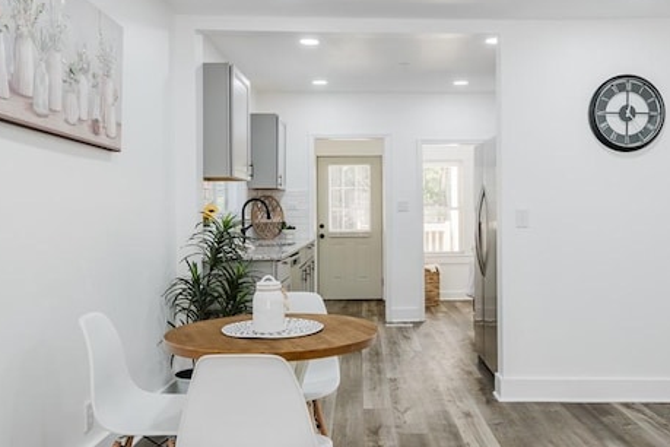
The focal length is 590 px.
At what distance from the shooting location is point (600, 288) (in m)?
3.98

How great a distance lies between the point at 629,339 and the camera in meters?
3.98

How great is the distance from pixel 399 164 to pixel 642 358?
3.25m

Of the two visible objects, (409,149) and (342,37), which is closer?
(342,37)

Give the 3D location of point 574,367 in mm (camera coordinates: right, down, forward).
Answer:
(1603, 963, 3995)

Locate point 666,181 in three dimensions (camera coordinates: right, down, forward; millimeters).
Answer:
(2191, -276, 3946)

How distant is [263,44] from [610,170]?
8.76 ft

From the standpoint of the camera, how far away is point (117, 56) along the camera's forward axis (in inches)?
110

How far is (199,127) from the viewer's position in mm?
3933

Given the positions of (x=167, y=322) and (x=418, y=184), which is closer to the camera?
(x=167, y=322)

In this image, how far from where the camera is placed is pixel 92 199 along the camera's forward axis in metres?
2.62

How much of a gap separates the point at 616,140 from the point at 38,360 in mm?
3597

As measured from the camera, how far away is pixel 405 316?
6.54 metres

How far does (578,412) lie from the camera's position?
370cm

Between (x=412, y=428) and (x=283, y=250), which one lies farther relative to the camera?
(x=283, y=250)

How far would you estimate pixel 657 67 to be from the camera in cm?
395

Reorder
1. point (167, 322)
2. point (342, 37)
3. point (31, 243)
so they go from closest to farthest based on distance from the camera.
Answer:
point (31, 243) → point (167, 322) → point (342, 37)

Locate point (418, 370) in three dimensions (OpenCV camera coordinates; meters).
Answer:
(0.65, 1.15, 4.65)

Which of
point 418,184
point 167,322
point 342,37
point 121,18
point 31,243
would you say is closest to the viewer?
point 31,243

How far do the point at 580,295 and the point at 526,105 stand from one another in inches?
51.9

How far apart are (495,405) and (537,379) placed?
370 millimetres

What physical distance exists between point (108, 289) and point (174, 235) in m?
1.03

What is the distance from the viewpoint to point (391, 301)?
21.5 ft
